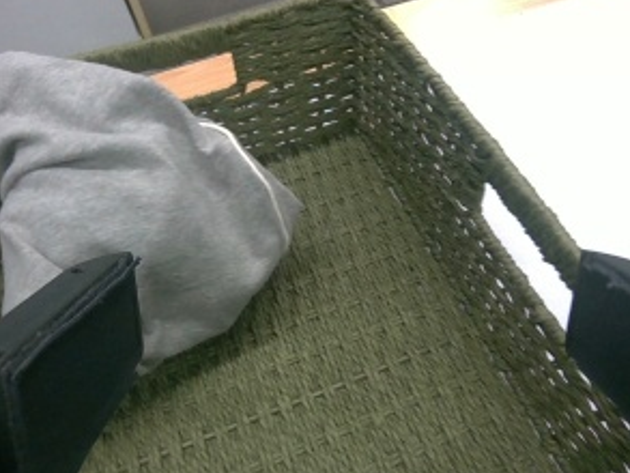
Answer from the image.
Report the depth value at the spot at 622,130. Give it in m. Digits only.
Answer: 0.367
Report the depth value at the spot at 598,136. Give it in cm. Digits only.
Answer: 36.5
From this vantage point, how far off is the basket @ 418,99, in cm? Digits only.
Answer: 25.4
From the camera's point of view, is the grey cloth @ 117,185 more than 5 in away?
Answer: Yes.
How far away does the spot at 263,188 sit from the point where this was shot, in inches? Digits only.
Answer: 9.5
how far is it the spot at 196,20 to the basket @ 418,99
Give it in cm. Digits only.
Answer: 163.5
